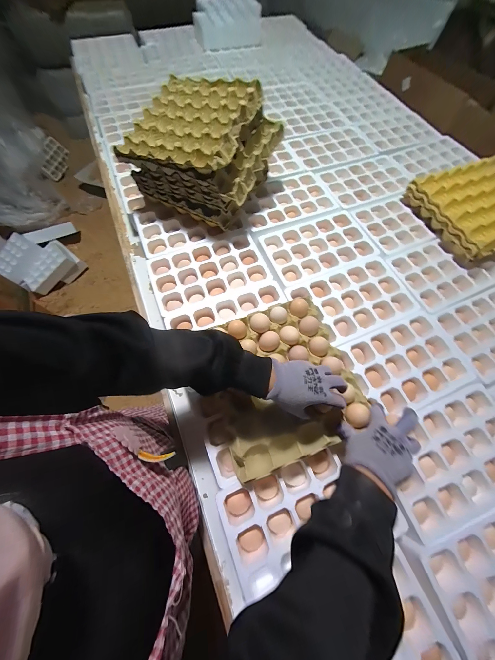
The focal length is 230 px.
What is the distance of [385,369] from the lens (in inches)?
20.09

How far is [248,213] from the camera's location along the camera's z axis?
0.71 m

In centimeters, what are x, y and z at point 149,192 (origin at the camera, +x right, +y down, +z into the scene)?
(-29.0, -40.8, 67.2)

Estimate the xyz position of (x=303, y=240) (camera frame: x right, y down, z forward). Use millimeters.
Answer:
(162, -260, 652)

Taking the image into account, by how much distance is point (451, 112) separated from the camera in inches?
52.50

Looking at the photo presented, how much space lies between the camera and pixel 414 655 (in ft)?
1.12

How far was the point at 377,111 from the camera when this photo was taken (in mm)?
990

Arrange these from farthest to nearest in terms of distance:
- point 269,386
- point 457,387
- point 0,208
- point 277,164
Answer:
point 0,208 → point 277,164 → point 457,387 → point 269,386

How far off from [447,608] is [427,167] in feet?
3.83

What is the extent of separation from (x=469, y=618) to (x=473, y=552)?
3.70 inches

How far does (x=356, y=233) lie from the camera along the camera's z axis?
2.202 feet

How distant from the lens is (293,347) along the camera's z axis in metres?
0.47

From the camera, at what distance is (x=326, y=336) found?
48.9 cm

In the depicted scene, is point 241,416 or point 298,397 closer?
point 298,397

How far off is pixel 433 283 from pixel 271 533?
2.324 ft

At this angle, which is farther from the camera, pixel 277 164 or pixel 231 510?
pixel 277 164

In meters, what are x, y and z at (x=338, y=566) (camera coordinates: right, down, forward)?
(0.092, 0.237, 0.227)

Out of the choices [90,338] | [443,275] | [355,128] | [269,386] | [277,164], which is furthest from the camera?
[355,128]

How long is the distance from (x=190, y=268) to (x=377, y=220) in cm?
58.8

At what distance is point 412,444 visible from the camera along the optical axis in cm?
34.2

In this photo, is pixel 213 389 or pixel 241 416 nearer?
pixel 213 389

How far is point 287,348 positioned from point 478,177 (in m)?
0.81

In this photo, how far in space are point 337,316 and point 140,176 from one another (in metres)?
0.66
